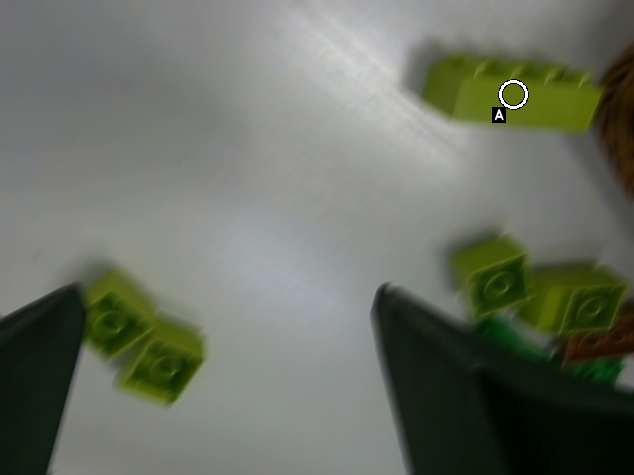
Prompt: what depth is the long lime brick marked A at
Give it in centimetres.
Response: 20.8

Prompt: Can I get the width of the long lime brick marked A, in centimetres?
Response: 2.6

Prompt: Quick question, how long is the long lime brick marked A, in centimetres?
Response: 7.1

